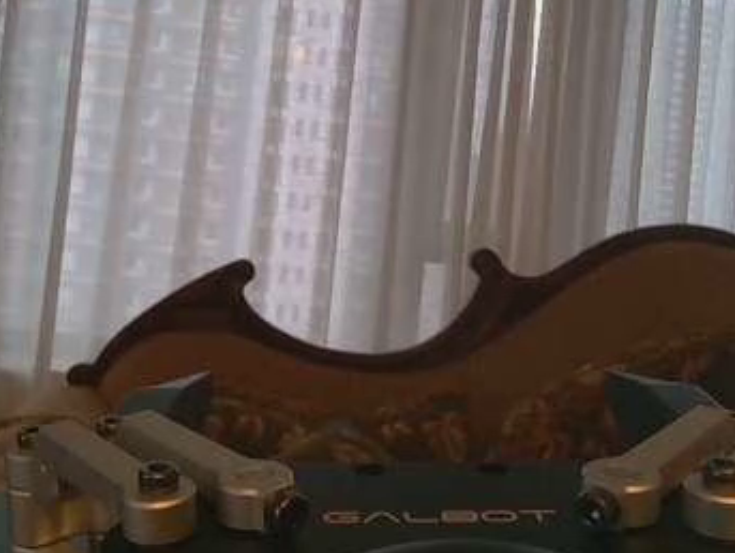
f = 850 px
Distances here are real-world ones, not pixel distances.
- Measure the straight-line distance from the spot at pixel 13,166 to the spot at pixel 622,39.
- About 73.2 inches.
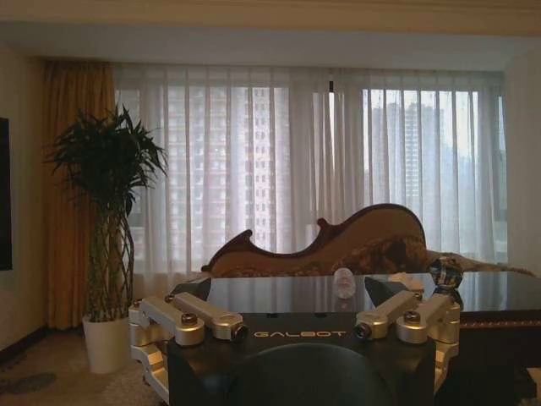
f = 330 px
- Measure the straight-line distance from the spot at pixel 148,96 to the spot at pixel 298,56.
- About 54.4 inches.
